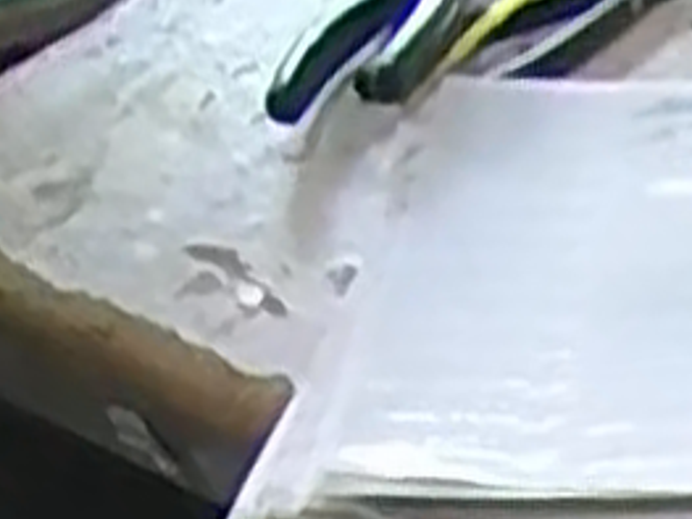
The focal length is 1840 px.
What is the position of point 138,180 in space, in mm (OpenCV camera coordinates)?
(-67, -25, 598)

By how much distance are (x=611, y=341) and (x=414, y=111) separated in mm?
138

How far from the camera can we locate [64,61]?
2.189 ft

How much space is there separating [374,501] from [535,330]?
7.4cm

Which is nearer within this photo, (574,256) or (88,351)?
(574,256)

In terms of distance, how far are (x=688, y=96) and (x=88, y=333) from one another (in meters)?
0.203

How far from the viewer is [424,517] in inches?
17.05

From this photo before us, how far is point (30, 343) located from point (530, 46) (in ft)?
0.634

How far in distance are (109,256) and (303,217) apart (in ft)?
0.200

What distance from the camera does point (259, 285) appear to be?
542 millimetres

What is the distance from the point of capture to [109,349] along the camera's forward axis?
1.778ft

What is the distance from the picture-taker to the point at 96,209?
59.4 cm

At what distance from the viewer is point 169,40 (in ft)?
2.192

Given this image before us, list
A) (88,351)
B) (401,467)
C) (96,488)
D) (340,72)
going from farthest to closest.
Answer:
(96,488)
(340,72)
(88,351)
(401,467)

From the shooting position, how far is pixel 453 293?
0.498m

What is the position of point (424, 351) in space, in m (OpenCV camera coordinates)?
(0.020, 0.024, 0.475)

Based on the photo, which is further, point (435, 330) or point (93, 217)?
point (93, 217)

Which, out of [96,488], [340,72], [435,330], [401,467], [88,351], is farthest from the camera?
[96,488]

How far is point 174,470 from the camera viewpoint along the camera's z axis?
55.3 cm

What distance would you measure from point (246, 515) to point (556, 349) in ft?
0.298

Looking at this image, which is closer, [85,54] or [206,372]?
[206,372]

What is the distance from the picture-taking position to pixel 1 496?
726 millimetres

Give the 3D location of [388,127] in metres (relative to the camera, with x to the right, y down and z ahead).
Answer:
(0.013, -0.041, 0.582)
